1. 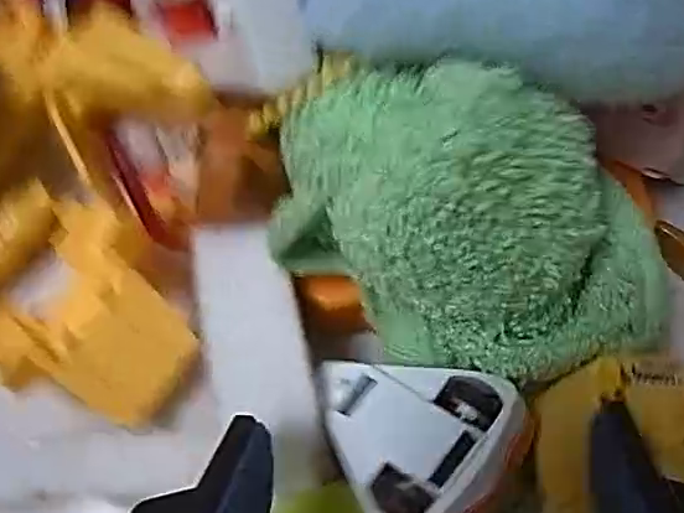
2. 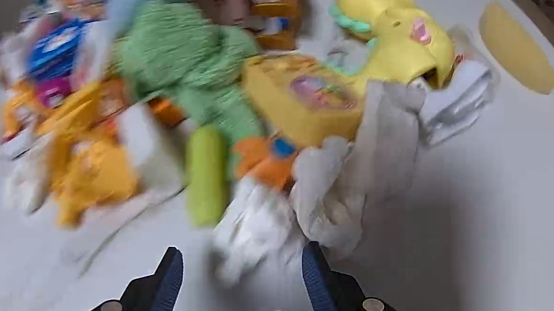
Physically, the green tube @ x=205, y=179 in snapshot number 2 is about 2.1 inches in length.
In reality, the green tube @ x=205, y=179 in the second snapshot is 0.8 inches wide.
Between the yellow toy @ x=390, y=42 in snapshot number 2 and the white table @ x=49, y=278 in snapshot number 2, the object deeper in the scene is the white table.
